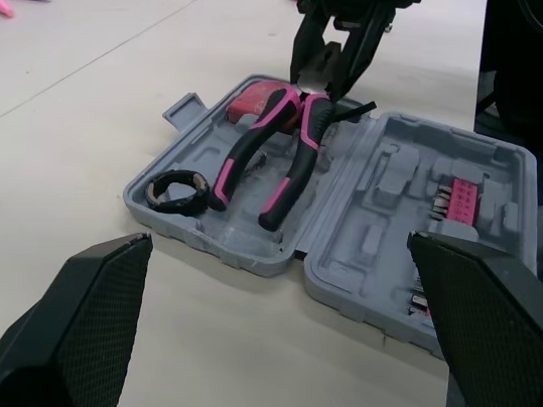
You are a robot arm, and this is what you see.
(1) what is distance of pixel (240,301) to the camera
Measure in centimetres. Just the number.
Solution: 22.6
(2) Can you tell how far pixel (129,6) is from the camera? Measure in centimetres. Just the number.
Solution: 55.4
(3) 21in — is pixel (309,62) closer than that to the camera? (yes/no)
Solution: Yes
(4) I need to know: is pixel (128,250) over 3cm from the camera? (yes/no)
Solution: Yes
